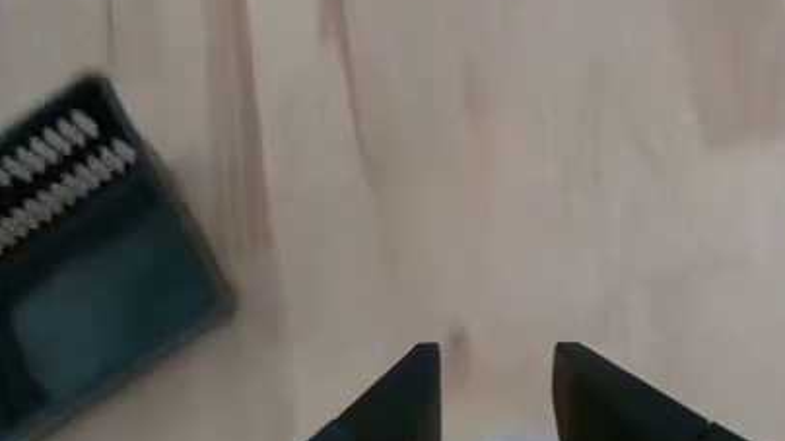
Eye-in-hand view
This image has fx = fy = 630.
- the black basket at pixel (20, 288) depth along approach from the jaw tips: 17.0 cm
- hand lateral shift for the black basket at pixel (20, 288): left by 20.3 cm
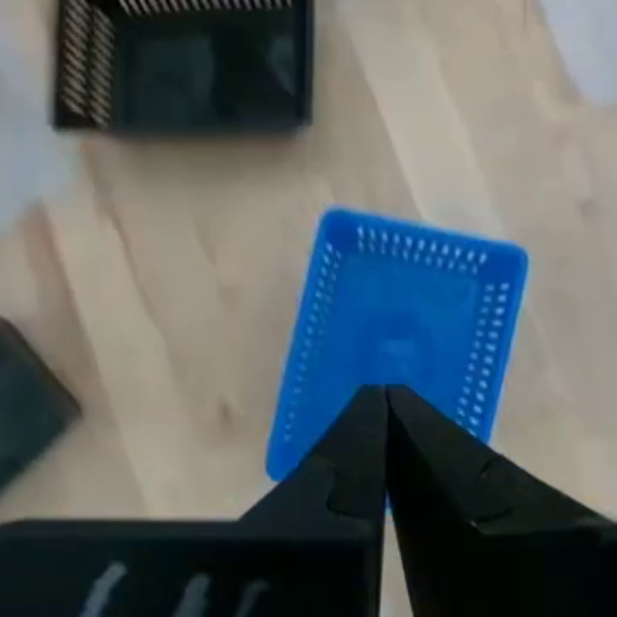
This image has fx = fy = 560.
- the blue basket at pixel (415, 288) depth along approach from the jaw tips: 23.6 cm
- hand lateral shift for the blue basket at pixel (415, 288): right by 4.4 cm
